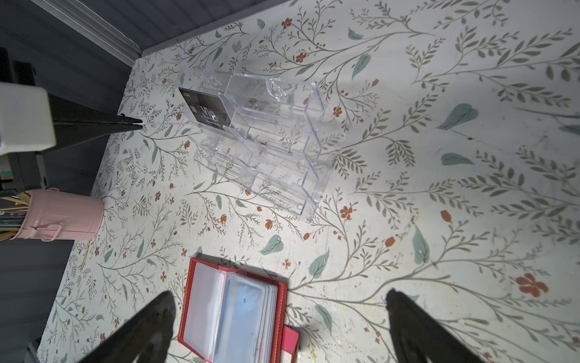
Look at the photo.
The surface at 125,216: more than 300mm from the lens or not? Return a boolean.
true
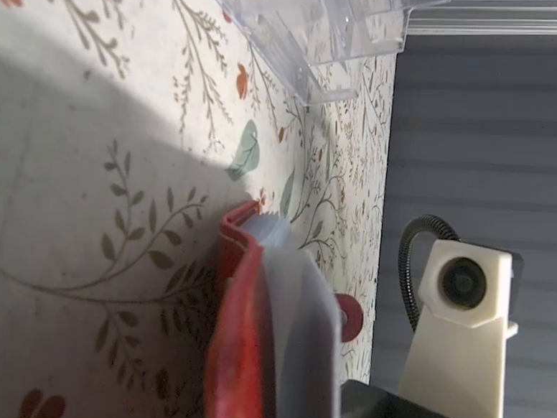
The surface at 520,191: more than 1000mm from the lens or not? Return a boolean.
false
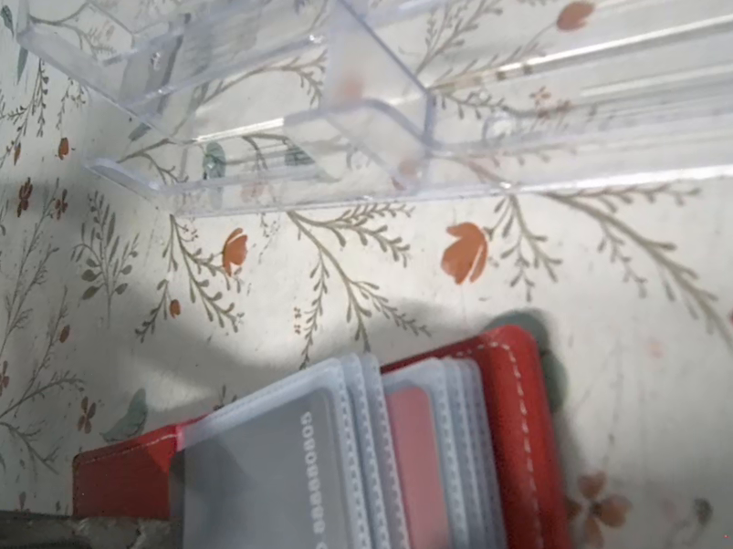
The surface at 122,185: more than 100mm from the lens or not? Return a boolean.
true
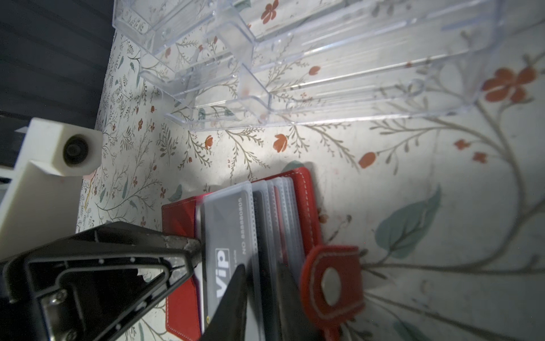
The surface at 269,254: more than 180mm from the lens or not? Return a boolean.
false
